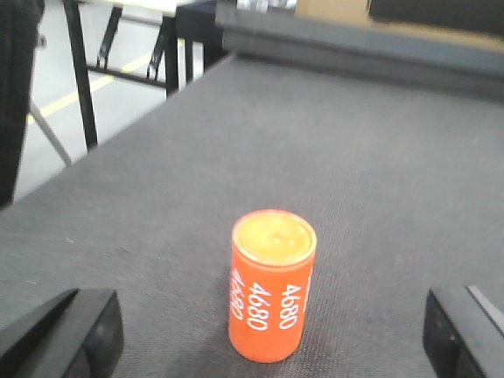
The true length of the orange cylinder, not its pixel size, is 9.1 centimeters.
The estimated width of the orange cylinder is 4.4 centimeters.
The z-distance from the camera to the orange cylinder is 23.5 centimeters.
